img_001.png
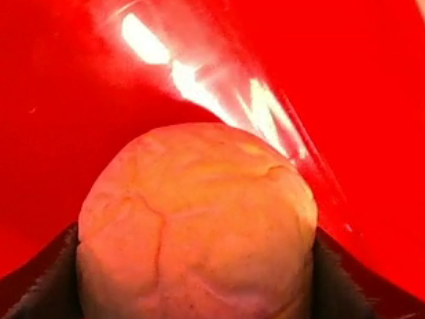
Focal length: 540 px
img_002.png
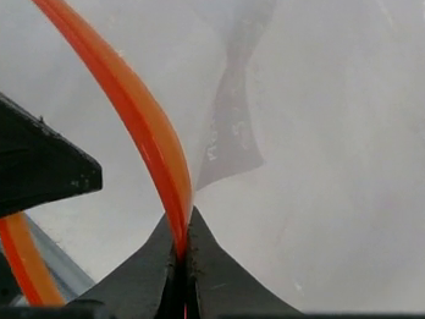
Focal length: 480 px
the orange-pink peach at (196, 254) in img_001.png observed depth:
11.2 cm
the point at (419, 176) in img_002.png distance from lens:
35.6 cm
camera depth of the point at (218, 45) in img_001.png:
16.3 cm
